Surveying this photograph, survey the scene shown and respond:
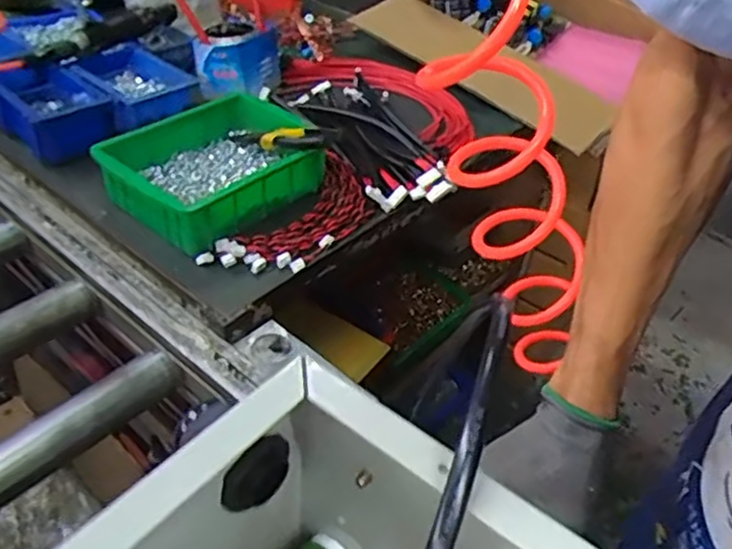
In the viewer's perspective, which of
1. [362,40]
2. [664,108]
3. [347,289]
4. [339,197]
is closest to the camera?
[664,108]

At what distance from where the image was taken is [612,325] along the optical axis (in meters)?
0.446

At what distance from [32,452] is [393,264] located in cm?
73.9

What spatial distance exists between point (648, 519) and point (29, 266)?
31.03 inches

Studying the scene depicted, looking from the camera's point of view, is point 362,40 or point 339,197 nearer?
point 339,197

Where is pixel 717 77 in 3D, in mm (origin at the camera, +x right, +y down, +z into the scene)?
(209, -117, 394)

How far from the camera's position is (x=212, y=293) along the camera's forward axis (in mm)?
692

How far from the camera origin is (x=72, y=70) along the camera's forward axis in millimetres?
894

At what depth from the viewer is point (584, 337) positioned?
453 mm

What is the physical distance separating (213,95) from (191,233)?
32.3 cm

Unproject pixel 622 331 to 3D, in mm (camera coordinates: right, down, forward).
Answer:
(173, 38, 447)

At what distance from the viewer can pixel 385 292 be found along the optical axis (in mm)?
1203

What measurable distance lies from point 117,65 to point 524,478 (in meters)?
0.800

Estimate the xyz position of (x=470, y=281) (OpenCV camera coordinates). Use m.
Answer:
(0.205, 0.014, 1.305)

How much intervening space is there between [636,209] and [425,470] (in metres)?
0.289

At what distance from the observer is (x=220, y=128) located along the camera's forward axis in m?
0.875

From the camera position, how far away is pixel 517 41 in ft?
4.219

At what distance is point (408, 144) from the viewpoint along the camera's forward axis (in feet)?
3.089

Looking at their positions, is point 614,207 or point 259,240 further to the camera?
point 259,240

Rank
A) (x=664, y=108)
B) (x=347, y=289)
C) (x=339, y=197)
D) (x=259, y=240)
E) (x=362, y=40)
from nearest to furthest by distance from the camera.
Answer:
(x=664, y=108) < (x=259, y=240) < (x=339, y=197) < (x=347, y=289) < (x=362, y=40)

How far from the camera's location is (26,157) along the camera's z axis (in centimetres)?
83.0

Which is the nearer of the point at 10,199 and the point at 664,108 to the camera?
the point at 664,108

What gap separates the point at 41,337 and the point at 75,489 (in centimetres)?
44.5
